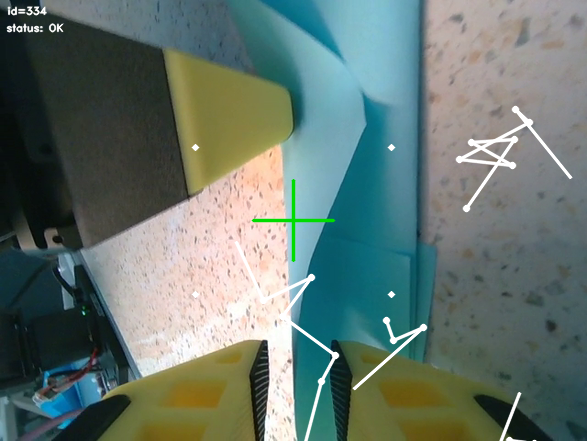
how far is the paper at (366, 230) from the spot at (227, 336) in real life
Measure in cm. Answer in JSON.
{"result_cm": 11.2}
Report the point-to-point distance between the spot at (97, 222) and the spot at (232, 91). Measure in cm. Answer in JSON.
{"result_cm": 5.0}
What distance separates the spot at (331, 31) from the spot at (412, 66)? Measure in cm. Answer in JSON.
{"result_cm": 2.7}
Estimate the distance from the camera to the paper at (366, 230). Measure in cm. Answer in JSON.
{"result_cm": 10.1}
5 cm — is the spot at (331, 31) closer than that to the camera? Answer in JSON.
{"result": false}
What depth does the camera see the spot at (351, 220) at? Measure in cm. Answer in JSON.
{"result_cm": 10.5}
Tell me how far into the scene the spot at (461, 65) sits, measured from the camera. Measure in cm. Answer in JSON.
{"result_cm": 7.7}
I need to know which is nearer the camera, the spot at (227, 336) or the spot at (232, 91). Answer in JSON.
{"result": "spot at (232, 91)"}
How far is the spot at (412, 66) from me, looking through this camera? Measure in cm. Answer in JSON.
{"result_cm": 8.4}
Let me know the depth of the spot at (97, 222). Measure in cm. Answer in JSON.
{"result_cm": 9.5}
